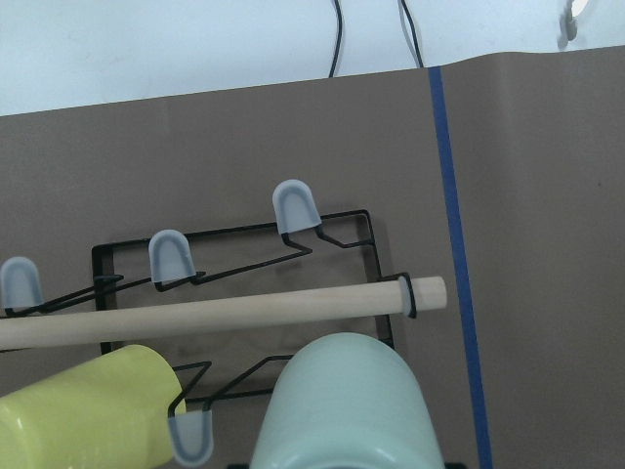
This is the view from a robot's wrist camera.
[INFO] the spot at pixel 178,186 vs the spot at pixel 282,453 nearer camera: the spot at pixel 282,453
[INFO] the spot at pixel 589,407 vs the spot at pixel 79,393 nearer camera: the spot at pixel 79,393
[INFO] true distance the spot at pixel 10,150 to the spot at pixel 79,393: 27.2 cm
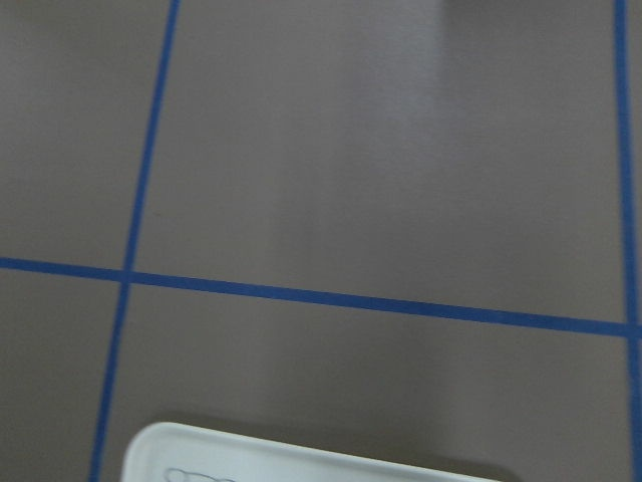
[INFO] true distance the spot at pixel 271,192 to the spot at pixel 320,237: 6.1 cm
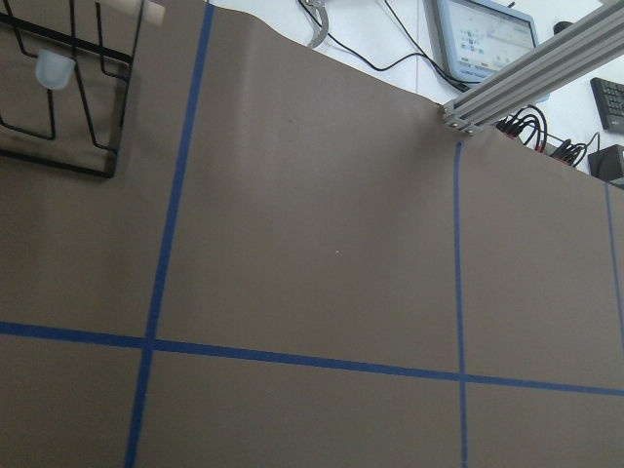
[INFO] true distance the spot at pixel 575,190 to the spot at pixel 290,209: 57.8 cm
